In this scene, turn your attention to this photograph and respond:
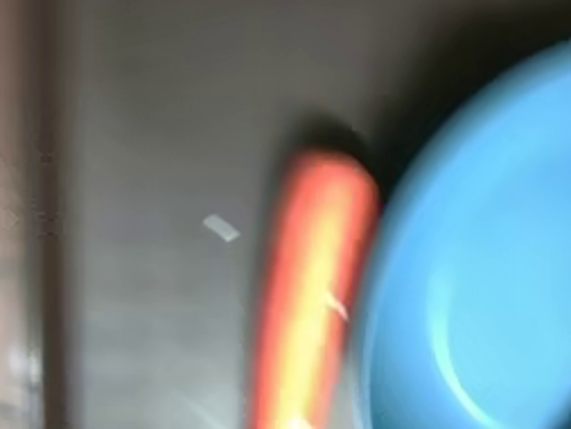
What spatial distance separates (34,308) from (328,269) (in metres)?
0.097

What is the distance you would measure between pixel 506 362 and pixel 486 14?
5.20 inches

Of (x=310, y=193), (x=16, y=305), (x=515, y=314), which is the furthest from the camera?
(x=515, y=314)

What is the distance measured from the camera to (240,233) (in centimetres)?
25.7

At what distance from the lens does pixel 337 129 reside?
25.5 centimetres

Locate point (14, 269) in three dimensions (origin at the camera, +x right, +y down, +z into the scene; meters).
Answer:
(-0.086, 0.018, 0.251)

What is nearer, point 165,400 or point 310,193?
point 310,193

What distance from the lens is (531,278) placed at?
273mm

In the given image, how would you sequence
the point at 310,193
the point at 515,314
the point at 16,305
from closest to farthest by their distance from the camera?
the point at 310,193, the point at 16,305, the point at 515,314

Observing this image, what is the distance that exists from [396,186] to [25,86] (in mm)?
125

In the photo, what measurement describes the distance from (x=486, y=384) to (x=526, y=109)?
0.110 m

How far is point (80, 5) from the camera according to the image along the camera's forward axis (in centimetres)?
23.9

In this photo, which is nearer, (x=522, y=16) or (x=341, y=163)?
(x=341, y=163)

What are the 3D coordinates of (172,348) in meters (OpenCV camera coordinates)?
(-0.037, 0.046, 0.260)

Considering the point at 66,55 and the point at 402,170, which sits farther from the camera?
the point at 402,170

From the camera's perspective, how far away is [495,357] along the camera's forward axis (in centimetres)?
27.6

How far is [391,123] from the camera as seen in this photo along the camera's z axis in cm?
25.8

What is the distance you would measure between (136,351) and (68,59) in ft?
0.321

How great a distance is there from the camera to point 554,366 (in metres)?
0.280

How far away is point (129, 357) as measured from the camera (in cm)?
25.9

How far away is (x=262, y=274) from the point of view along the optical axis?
260mm

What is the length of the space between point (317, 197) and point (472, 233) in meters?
0.069

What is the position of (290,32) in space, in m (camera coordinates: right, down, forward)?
(0.002, -0.061, 0.248)
